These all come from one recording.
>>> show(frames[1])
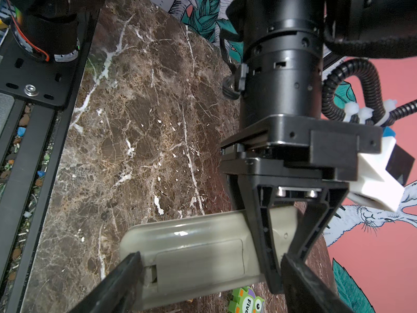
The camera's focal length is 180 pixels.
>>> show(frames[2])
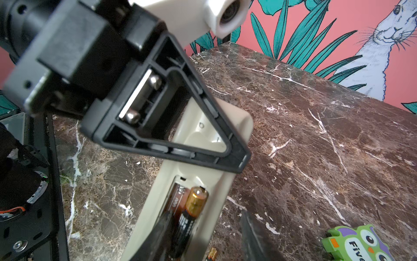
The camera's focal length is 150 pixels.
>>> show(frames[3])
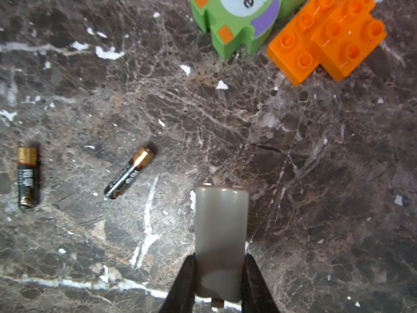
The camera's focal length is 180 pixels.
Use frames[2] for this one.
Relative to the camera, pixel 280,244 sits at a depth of 8.1 in.
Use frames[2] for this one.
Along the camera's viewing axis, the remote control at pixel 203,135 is 3.7 in out.
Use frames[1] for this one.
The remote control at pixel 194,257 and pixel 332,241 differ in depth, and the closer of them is the remote control at pixel 194,257.
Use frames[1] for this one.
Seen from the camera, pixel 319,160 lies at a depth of 3.3 in.
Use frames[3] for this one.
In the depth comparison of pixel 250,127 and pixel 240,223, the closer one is pixel 240,223.
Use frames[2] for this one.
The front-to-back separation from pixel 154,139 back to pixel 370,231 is 4.6 in.
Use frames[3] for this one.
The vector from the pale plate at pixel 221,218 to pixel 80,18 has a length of 6.5 in.
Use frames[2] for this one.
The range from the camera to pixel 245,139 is 3.8 in.
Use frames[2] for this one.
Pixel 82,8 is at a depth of 2.3 in.
